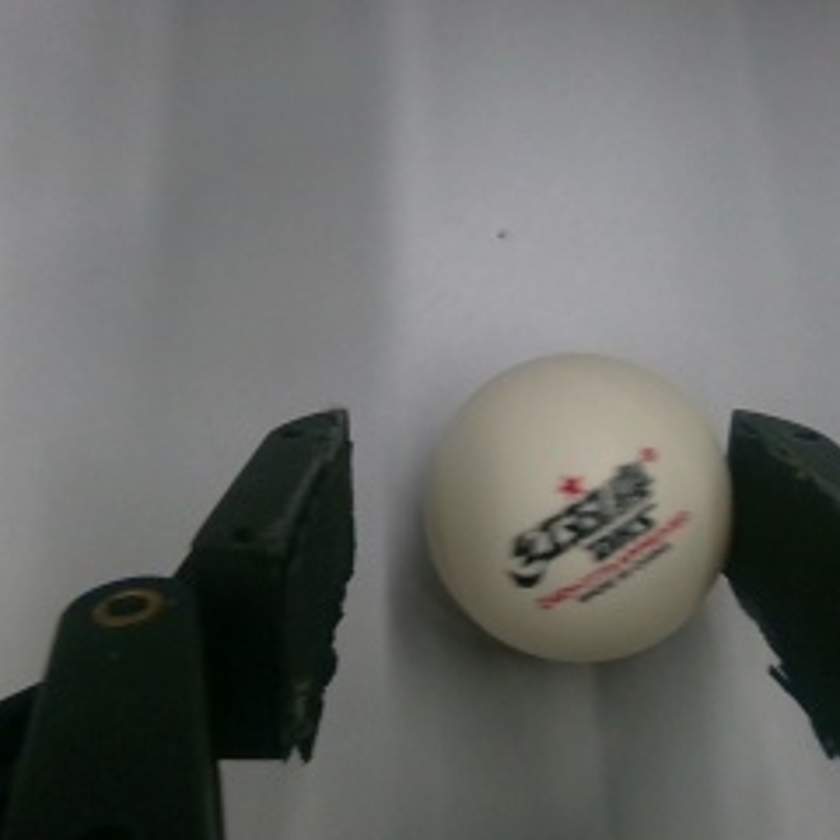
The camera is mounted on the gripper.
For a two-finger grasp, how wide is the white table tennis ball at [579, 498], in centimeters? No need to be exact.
Roughly 3 cm.
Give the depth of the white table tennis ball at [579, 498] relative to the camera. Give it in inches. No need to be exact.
Its depth is about 4 in.
